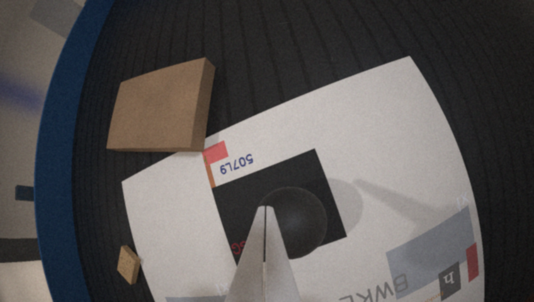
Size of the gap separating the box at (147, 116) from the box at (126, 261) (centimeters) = 16 centimetres
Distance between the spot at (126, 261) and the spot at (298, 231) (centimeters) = 30 centimetres
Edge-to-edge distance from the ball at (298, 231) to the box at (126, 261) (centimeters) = 22 centimetres
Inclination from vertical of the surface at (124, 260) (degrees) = 90°
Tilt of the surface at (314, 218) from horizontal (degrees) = 47°
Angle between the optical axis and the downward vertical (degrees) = 18°
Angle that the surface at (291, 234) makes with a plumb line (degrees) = 80°
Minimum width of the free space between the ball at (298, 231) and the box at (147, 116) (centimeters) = 10 centimetres
